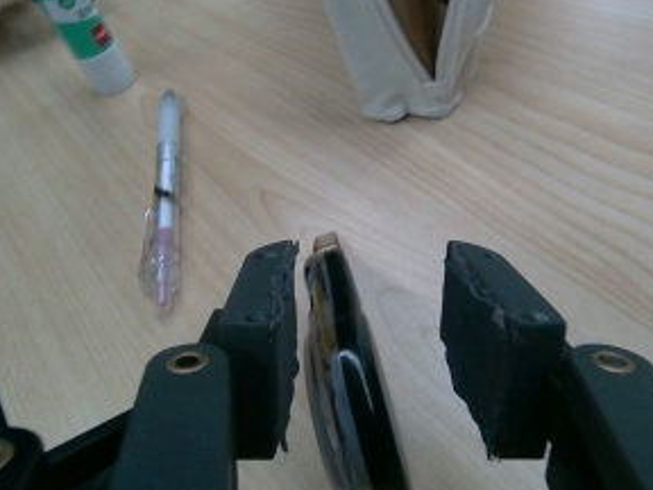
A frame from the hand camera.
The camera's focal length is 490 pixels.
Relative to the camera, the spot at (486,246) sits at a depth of 176 millimeters.
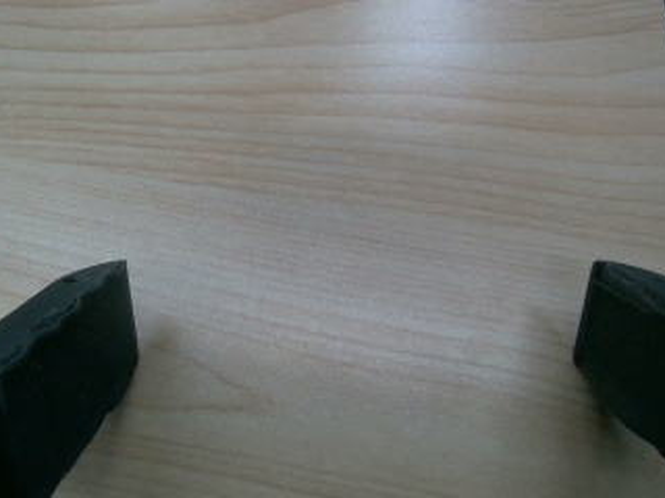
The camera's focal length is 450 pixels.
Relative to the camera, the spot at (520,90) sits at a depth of 134 millimeters.
